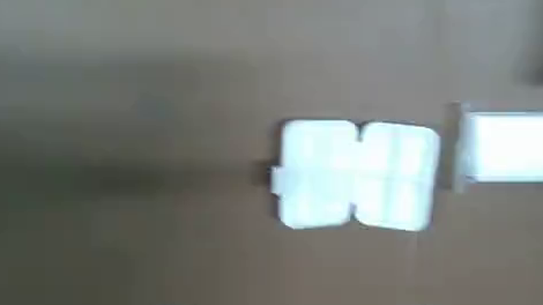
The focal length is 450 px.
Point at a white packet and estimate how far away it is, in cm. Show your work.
Pixel: (357, 176)
Opposite edges: (268, 172), (435, 177)
Size in pixels = √((435 − 268)² + (177 − 172)²) = 167 px
True size ≈ 17.0 cm
Distance from the camera = focal length × true size / size in pixels = 450 × 17.0 / 167 = 45.8 cm
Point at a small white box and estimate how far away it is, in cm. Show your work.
Pixel: (515, 147)
Opposite edges: (515, 112), (515, 181)
Size in pixels = 181 − 112 = 69 px
True size ≈ 7.1 cm
Distance from the camera = focal length × true size / size in pixels = 450 × 7.1 / 69 = 46.3 cm
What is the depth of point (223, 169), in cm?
45.6
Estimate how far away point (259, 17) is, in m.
0.414
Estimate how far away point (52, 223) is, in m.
0.457
